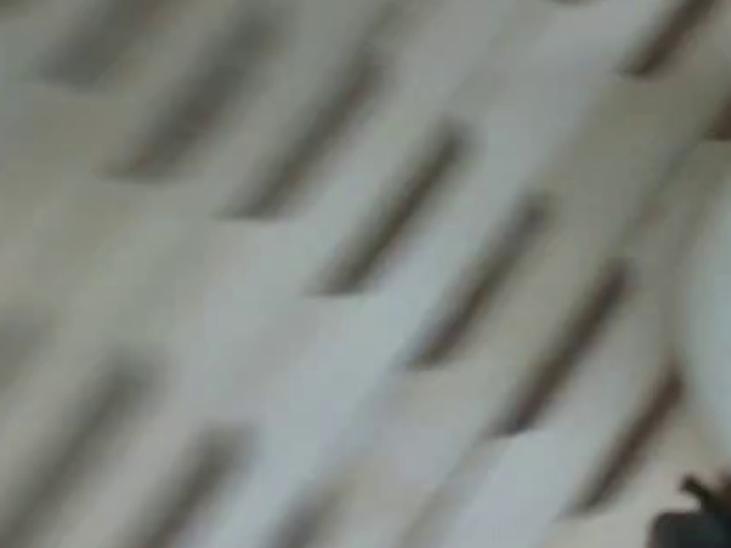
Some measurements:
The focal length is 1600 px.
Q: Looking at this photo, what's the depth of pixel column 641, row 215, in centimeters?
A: Around 20.7 cm.
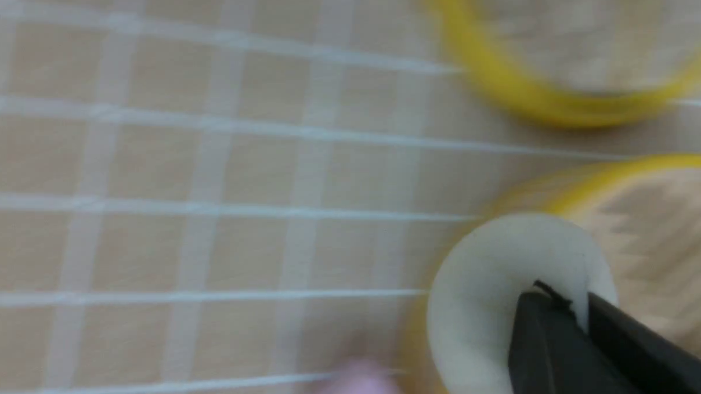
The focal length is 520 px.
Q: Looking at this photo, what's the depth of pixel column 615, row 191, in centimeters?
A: Around 28.5 cm.
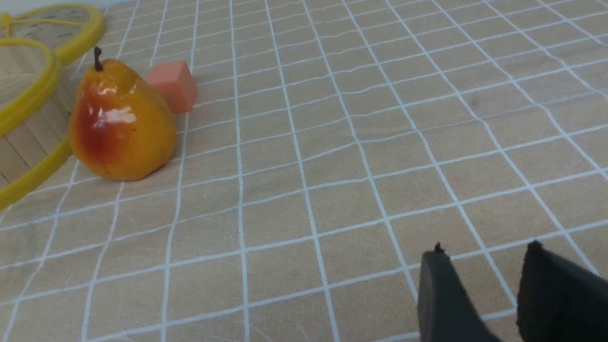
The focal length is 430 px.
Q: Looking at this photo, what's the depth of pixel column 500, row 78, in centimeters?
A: Around 37.5 cm.
